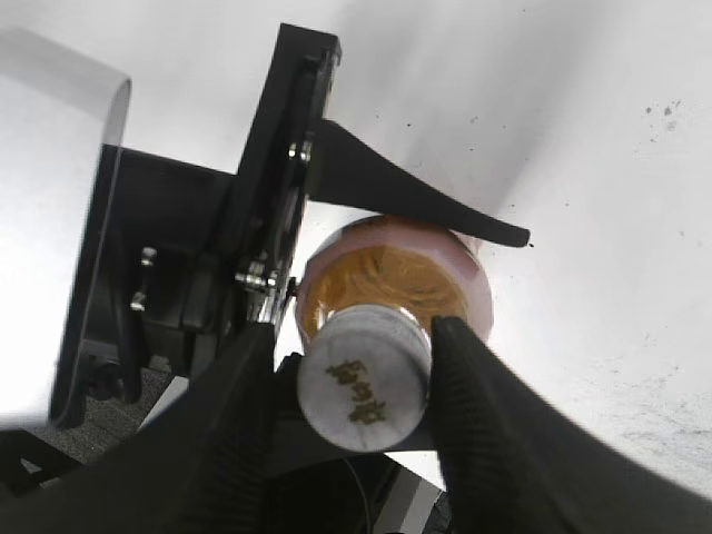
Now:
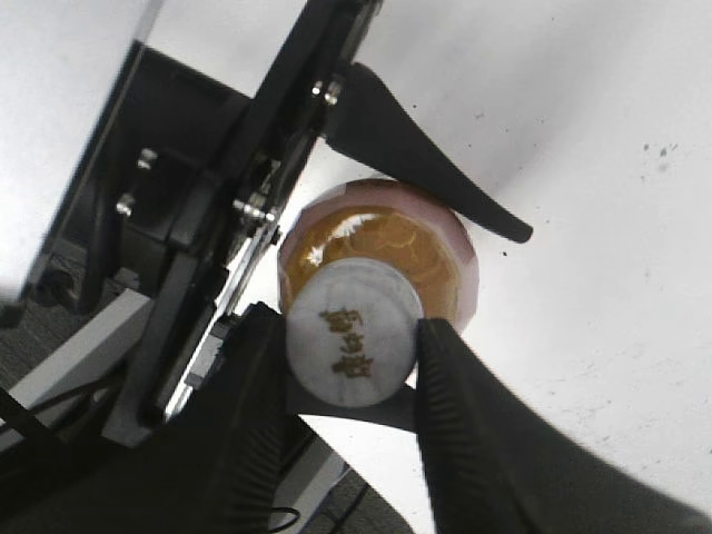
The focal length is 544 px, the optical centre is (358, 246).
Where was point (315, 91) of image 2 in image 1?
[291, 154]
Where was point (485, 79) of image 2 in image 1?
[471, 83]
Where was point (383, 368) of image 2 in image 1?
[396, 409]
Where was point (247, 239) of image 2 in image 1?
[265, 299]
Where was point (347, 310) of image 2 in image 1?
[350, 362]
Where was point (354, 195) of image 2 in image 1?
[349, 239]
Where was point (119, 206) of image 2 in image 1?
[133, 304]
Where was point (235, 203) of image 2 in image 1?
[236, 276]
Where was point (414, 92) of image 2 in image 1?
[405, 112]
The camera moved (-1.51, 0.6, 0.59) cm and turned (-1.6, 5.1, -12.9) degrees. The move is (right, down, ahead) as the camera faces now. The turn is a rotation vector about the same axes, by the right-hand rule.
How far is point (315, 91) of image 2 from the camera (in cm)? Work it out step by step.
Same point in image 1: (291, 154)
Lens distortion: small
With the camera's turn undone = (291, 154) rotated by (1.6, -5.1, 12.9) degrees = (266, 119)
Parallax in x = 266 - 315 = -49 px
Pixels from centre = 266 - 358 = -92 px
Depth = (focal length × move right - pixels from centre × move ahead) / parallax = (544 × (-1.51) - (-92) × 0.59) / (-49) = (-821.44 - (-54.28)) / (-49) = -767.16 / (-49) = 15.7 cm
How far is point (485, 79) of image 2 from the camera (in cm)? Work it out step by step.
Same point in image 1: (471, 83)
Lens distortion: small
With the camera's turn undone = (471, 83) rotated by (1.6, -5.1, 12.9) degrees = (457, 93)
Parallax in x = 457 - 485 = -28 px
Pixels from centre = 457 - 358 = 99 px
Depth = (focal length × move right - pixels from centre × move ahead) / parallax = (544 × (-1.51) - 99 × 0.59) / (-28) = (-821.44 - 58.41) / (-28) = -879.85 / (-28) = 31.4 cm
